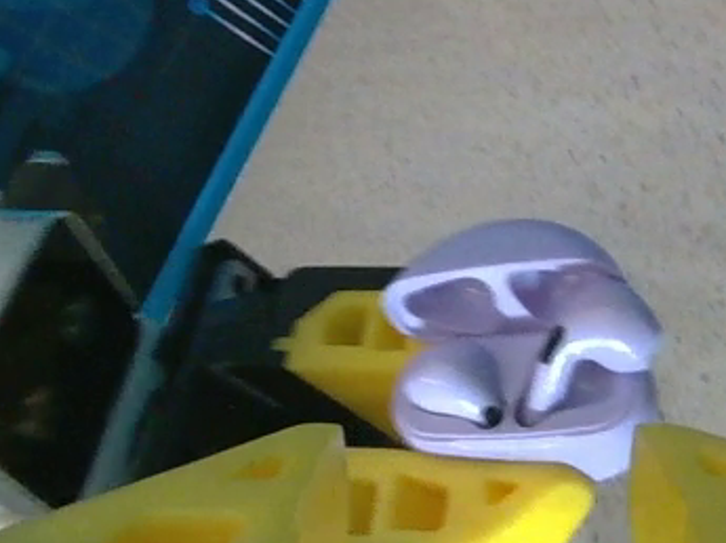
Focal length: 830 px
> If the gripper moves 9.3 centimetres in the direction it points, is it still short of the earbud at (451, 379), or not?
nope
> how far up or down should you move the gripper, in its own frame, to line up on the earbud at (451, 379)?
2.8 centimetres down
